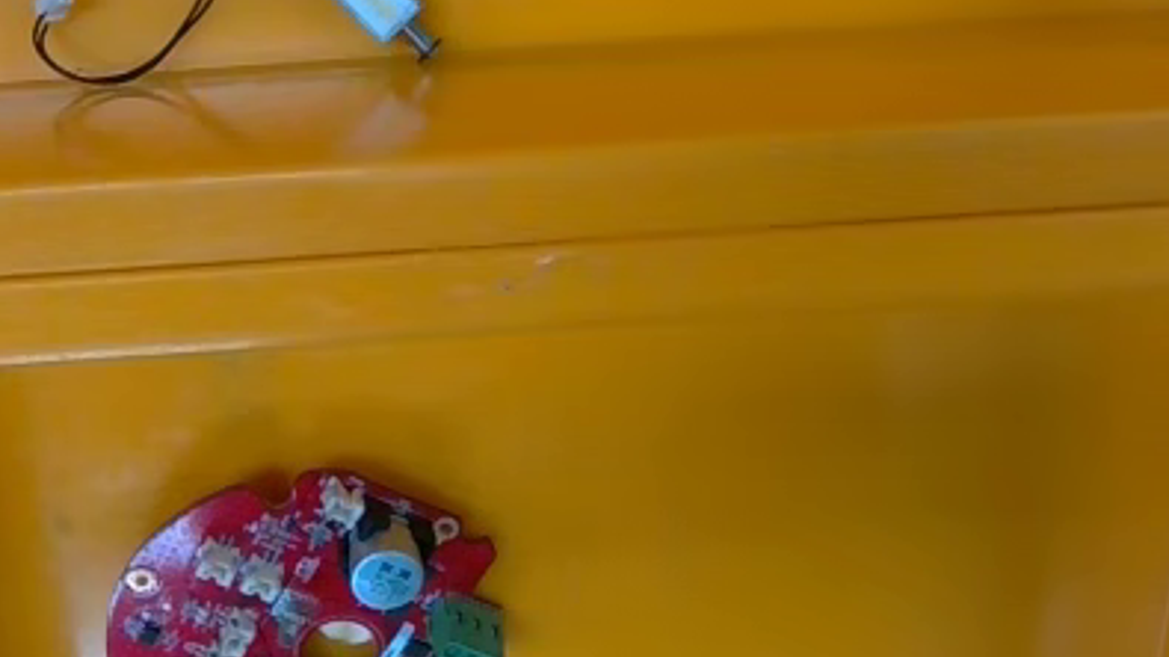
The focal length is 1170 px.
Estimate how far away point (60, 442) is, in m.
0.27
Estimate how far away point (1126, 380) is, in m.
0.27
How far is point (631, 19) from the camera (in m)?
0.23
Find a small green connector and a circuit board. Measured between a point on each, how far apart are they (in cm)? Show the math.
Small green connector: at (460, 631), depth ≈ 26.9 cm
Circuit board: at (368, 611), depth ≈ 27.3 cm
Offset in the image plane ≈ 2.2 cm
Depth offset = 27.3 − 26.9 = 0.4 cm
Distance = √(offset in the image plane² + depth offset²) = √(2.2² + 0.4²) = 2.2 cm
